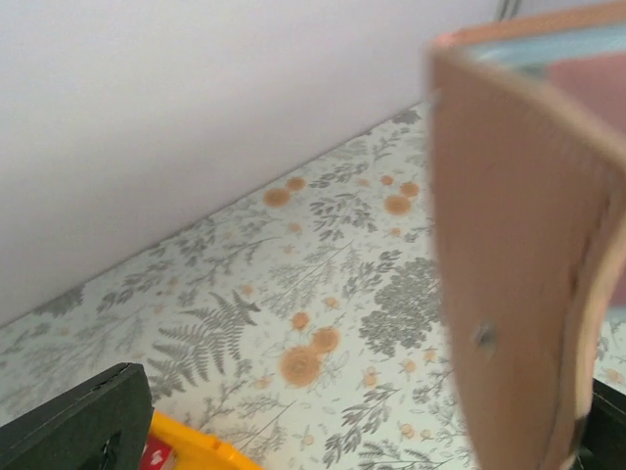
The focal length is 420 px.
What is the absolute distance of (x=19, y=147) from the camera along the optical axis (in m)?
0.409

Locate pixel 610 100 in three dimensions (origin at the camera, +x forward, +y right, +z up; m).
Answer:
(0.109, 0.081, 0.036)

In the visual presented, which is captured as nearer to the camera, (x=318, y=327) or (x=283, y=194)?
(x=318, y=327)

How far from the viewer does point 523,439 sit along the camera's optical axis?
9.5 cm

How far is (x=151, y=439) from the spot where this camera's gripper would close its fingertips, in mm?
369

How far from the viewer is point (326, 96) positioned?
0.630 meters

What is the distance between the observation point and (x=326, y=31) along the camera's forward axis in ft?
1.826

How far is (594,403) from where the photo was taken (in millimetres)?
71

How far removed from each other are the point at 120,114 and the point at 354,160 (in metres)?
0.359

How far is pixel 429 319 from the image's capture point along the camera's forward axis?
0.500m

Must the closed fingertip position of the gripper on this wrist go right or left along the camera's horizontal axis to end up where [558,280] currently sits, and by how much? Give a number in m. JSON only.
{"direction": "right", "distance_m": 0.039}

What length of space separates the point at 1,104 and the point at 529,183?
44.4 centimetres

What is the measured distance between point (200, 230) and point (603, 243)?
575 millimetres

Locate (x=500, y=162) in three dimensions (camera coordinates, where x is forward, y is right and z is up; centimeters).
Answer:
(9.2, 4.2, 1.6)

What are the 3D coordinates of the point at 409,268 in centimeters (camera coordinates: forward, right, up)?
(54.9, 12.7, -4.4)

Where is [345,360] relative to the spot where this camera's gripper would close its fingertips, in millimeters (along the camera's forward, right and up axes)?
(377, 30, -106)

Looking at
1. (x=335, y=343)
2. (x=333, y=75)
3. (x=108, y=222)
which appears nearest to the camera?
(x=335, y=343)

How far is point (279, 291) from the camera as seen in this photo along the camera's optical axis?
53.3 centimetres

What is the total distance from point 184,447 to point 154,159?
0.318 meters

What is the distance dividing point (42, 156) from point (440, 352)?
464 mm

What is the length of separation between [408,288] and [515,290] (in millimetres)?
448

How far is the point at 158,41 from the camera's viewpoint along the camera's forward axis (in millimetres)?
430

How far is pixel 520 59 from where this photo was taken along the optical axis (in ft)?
0.354

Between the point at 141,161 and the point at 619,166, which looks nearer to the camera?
the point at 619,166

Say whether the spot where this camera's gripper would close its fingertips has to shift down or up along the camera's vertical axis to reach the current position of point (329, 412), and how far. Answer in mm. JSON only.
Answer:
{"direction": "down", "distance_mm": 149}

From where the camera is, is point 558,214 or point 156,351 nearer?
point 558,214

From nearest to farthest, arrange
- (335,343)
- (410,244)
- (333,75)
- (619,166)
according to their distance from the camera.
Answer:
(619,166) < (335,343) < (410,244) < (333,75)
